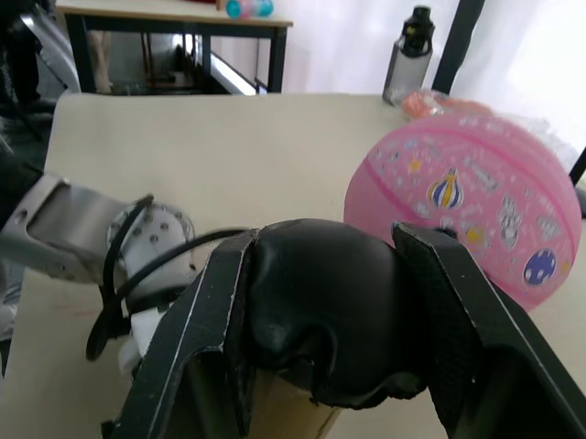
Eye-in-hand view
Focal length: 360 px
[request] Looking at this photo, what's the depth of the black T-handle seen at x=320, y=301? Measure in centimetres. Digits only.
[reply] 6
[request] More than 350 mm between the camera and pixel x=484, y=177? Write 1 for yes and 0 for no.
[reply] 0
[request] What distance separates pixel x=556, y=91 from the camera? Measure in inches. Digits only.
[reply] 29
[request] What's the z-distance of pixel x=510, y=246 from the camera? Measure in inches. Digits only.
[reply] 8
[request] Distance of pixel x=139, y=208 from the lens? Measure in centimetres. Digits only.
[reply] 24
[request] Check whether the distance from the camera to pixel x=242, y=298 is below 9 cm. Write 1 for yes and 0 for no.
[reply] 1
